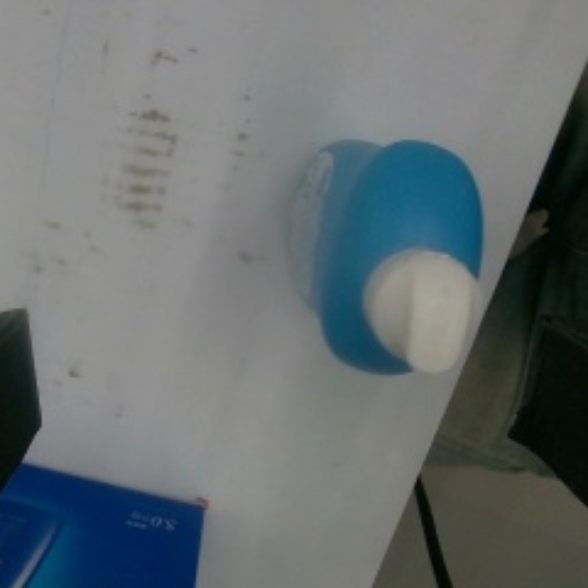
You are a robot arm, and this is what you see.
- Suppose another picture is butted against this photo's left edge. Is the bottle at (385, 211) nearer that shared border than the opposite edge?
= no
- Drag the bottle at (385, 211) horizontally toward the nearest side edge of the frame. Which of its sides is at the front, left or right?
= right
